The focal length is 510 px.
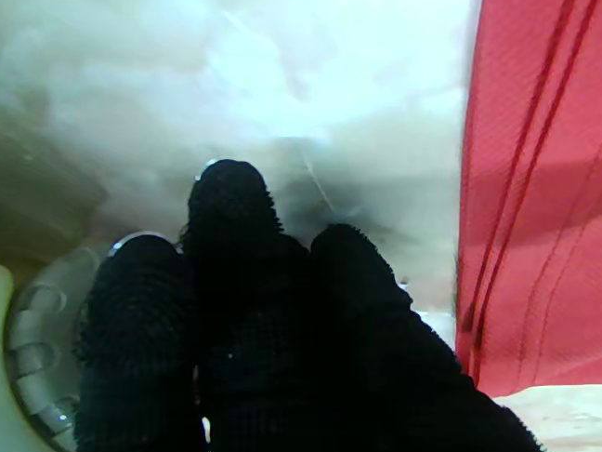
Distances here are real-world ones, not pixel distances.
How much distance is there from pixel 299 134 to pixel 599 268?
9.8cm

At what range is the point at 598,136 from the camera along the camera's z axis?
105mm

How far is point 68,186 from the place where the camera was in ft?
0.436

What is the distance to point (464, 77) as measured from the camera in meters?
0.098

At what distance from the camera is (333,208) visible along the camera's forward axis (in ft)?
0.430

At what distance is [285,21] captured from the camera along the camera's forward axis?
0.094m

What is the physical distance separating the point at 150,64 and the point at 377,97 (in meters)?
0.045

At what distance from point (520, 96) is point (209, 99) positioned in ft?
0.211

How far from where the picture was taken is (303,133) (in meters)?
0.114

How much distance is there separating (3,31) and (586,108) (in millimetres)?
114

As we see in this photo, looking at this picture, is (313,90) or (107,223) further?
(107,223)

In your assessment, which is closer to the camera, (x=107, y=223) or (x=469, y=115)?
(x=469, y=115)

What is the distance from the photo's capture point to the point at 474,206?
0.410 ft

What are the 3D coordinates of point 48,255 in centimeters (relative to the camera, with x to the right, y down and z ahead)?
(-7.0, 0.8, 15.5)

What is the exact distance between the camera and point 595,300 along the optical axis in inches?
6.01

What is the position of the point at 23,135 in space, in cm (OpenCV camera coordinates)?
(-5.9, -2.0, 12.2)

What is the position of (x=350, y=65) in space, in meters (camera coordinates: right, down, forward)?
(0.010, -0.031, 0.100)

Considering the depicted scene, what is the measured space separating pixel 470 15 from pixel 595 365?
16.1 cm

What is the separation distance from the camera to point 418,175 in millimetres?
119

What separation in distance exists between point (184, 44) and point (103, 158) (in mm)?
39
